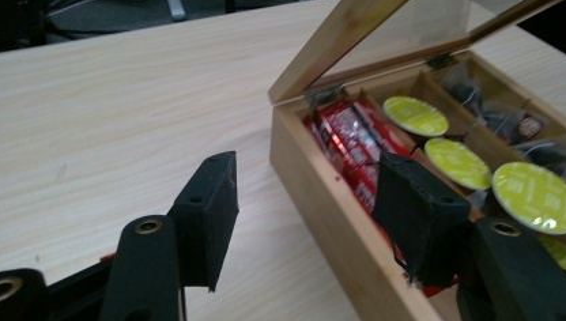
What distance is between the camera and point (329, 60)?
0.186 meters

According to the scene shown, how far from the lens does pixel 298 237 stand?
0.250m

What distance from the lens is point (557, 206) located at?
7.47 inches

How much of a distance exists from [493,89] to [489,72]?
16mm

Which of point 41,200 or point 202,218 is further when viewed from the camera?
point 41,200

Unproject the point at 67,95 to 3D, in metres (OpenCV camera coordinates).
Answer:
(-0.244, -0.073, 0.329)

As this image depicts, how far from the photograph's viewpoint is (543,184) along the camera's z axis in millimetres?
199

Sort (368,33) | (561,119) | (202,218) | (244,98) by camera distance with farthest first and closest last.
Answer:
(244,98), (561,119), (368,33), (202,218)

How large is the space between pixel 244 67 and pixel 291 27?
12.3 centimetres

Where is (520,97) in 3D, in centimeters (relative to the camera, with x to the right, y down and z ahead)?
(21.7, -5.8, 26.8)

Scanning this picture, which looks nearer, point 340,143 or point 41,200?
point 340,143

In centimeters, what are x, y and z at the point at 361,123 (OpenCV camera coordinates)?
(6.1, -2.9, 22.9)

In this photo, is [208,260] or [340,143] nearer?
[208,260]

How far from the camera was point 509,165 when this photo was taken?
0.687 ft

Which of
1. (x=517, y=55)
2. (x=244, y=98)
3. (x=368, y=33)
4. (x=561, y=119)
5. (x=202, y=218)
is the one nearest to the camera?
(x=202, y=218)

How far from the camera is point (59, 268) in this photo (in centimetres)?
22.0

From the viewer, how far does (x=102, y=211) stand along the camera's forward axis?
0.250 m

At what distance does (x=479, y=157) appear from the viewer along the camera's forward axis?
0.246m

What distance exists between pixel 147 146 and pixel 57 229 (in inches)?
4.04

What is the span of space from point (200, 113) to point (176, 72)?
81 millimetres

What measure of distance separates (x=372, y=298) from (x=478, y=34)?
0.857 ft

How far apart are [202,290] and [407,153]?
7.22 inches

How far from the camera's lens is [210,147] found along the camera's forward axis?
29.9 centimetres
